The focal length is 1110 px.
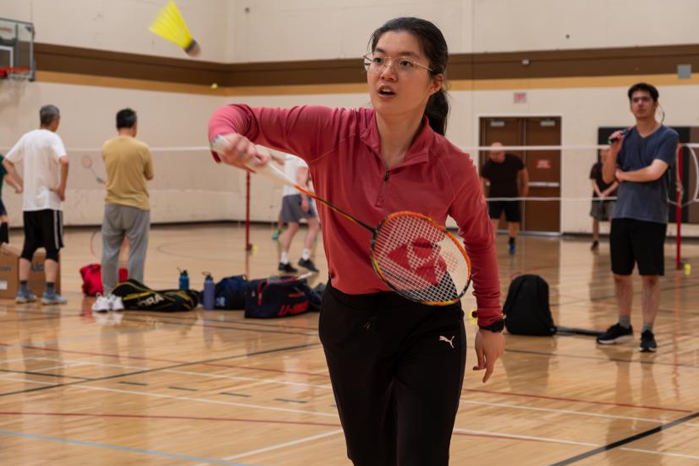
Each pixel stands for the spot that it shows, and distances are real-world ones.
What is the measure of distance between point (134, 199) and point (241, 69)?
18429 mm

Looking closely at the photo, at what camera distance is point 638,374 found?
28.4ft

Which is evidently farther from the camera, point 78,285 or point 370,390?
point 78,285

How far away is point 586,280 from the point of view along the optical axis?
1603cm

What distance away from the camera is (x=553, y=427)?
22.2ft

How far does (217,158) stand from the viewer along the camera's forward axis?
10.8 feet

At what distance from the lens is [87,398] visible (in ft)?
24.8

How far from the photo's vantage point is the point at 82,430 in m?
6.59

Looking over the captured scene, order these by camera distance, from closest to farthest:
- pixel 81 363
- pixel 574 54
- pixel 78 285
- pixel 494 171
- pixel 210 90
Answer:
pixel 81 363, pixel 78 285, pixel 494 171, pixel 574 54, pixel 210 90

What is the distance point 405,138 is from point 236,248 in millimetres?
18239

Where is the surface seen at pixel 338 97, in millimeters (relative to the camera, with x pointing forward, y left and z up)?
(28839, 274, 3522)

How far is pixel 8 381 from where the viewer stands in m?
8.12

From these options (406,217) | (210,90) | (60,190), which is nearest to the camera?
(406,217)

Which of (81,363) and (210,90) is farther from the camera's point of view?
(210,90)

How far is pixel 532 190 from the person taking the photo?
25.8 meters

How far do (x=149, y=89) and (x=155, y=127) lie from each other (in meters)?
0.98

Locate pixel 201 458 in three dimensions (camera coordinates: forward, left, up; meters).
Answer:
(5.94, 0.80, -1.22)

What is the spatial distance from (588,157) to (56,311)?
14828 millimetres

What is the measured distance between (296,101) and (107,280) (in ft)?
57.4

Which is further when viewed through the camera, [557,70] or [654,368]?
[557,70]

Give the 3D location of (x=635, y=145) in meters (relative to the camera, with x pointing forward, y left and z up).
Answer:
(9.46, -2.44, 0.74)

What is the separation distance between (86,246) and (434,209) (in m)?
18.9

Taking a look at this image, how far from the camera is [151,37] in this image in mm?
27957
